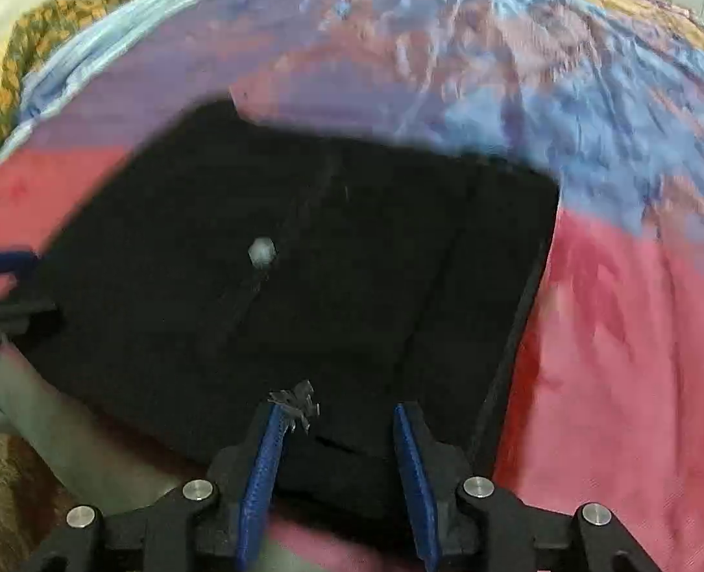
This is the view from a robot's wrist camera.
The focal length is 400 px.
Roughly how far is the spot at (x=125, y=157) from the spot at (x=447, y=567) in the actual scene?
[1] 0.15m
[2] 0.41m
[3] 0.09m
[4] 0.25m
[2] 0.41m
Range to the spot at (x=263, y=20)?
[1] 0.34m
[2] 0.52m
[2] 0.52m
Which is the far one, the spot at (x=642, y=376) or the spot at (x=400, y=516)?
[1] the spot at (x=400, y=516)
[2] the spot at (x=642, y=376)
[2] the spot at (x=642, y=376)
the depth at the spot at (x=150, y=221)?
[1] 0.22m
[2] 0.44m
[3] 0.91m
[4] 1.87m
[1] 0.22m
